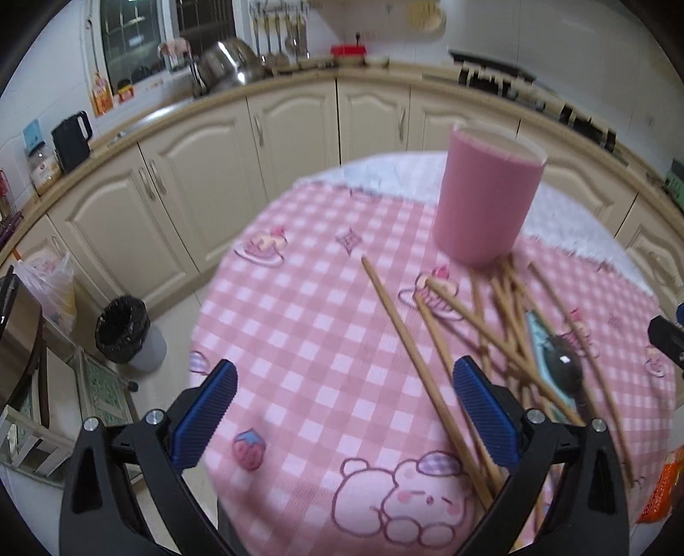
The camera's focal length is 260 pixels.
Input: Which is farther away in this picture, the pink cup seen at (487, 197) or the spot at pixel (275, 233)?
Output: Comparing how far the pink cup seen at (487, 197) and the spot at pixel (275, 233) are from the camera, the farther is the spot at pixel (275, 233).
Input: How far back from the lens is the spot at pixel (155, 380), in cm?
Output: Relative to the camera, the spot at pixel (155, 380) sits at a depth of 84.6cm.
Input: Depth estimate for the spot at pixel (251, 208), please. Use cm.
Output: The distance between the lens and the spot at pixel (251, 208) is 108.3cm.
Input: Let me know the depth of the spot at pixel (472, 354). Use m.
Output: The distance from the camera to the spot at pixel (472, 354) is 0.164m.
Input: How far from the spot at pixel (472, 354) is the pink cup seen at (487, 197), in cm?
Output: As the crow flies, the pink cup seen at (487, 197) to the spot at pixel (472, 354) is 11.3cm.
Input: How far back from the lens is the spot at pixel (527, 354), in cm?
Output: The distance from the camera to the spot at pixel (527, 354) is 14.6cm.
